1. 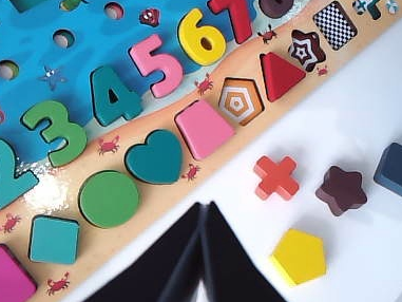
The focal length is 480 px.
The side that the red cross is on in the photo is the right.
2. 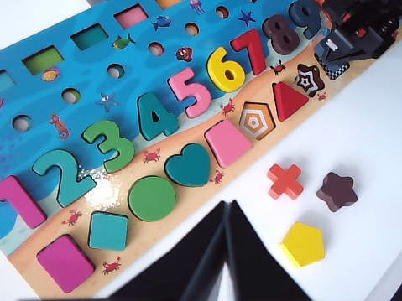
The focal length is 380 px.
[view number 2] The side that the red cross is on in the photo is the right.
